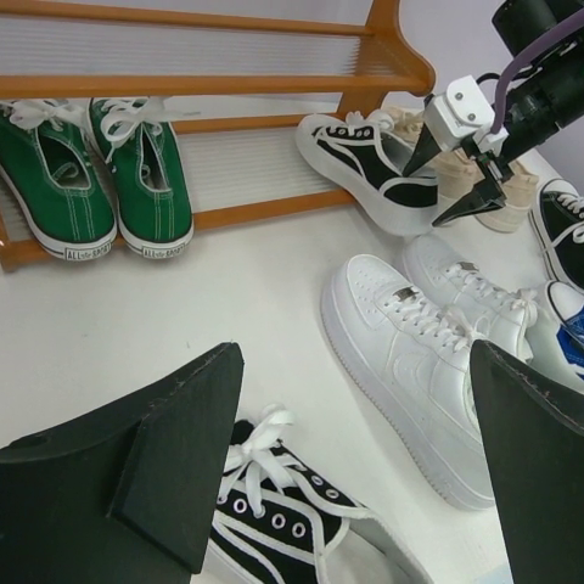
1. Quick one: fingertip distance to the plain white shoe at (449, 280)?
My estimate: 0.375 m.
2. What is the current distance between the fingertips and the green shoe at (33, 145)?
Estimated at 0.417 m.
